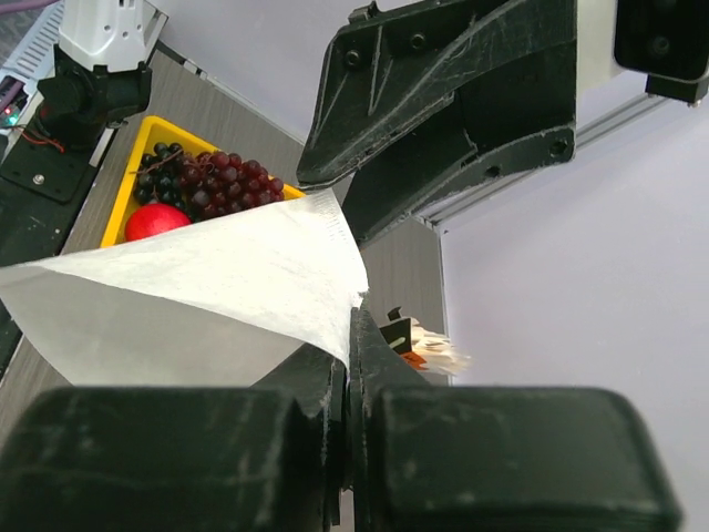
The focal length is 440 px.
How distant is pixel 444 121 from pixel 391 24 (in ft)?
0.16

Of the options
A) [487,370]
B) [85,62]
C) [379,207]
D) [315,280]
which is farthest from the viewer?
[487,370]

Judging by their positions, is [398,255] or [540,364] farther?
[398,255]

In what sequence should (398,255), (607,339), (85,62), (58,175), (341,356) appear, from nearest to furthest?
(341,356), (85,62), (58,175), (607,339), (398,255)

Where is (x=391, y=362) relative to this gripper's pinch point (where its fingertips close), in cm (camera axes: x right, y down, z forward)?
(1.1, 0.3, -5.5)

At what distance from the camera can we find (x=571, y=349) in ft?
2.48

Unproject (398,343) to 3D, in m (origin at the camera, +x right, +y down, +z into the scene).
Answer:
(0.063, 0.116, 0.651)

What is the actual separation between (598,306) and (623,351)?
0.09 meters

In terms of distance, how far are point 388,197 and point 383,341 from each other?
97 millimetres

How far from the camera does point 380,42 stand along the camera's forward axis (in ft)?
0.60

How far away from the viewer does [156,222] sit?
0.49 metres

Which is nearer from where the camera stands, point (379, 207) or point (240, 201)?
point (379, 207)

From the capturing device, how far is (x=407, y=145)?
0.695ft

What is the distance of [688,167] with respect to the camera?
724 millimetres

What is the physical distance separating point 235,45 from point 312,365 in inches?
31.60

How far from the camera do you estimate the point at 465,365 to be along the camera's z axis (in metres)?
0.71

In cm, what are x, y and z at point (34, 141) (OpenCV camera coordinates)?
(-36.6, -14.2, 49.0)

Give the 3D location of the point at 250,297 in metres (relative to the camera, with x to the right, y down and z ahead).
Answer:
(-0.029, 0.009, 0.121)

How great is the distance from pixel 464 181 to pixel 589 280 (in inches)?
27.13

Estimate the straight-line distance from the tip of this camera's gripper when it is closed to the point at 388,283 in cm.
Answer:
71.6

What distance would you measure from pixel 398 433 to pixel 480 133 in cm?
18.8

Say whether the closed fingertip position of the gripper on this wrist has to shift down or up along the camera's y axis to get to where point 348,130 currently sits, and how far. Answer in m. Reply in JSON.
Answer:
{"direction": "up", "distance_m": 0.070}

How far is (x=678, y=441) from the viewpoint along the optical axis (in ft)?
1.97

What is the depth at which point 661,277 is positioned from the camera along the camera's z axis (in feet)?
2.27

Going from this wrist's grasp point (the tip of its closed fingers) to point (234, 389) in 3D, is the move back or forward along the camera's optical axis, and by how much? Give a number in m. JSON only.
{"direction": "back", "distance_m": 0.114}

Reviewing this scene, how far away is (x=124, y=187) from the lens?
492 millimetres

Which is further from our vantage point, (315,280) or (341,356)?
(315,280)
